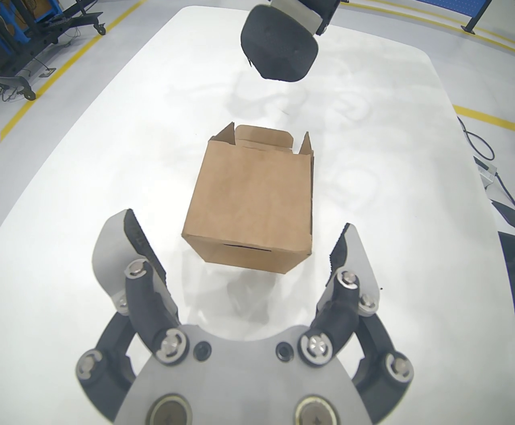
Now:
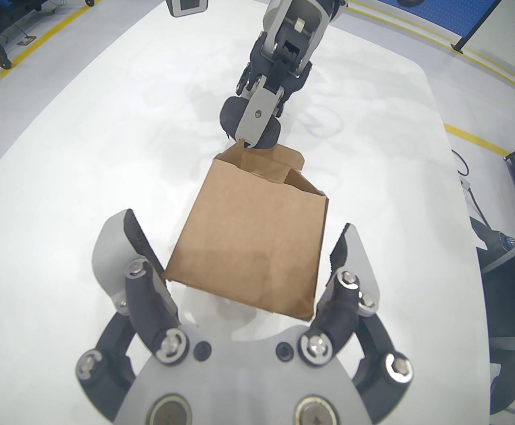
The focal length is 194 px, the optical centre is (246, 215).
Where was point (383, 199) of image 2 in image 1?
[391, 189]
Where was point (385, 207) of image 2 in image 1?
[393, 197]
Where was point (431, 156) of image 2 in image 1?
[441, 141]
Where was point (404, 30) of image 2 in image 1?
[411, 18]
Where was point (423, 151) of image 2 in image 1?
[433, 136]
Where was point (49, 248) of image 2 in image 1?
[74, 255]
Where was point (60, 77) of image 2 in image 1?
[81, 104]
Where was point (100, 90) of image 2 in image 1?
[113, 112]
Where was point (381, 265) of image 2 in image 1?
[391, 255]
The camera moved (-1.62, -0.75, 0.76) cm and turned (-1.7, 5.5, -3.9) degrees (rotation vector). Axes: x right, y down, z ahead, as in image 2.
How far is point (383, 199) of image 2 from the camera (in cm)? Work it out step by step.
Match in image 1: (391, 189)
Lens distortion: too large to triangulate
Depth by eye ~ 24.0 cm
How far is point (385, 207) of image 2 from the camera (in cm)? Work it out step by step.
Match in image 1: (393, 197)
Lens distortion: too large to triangulate
Depth by eye ~ 23.5 cm
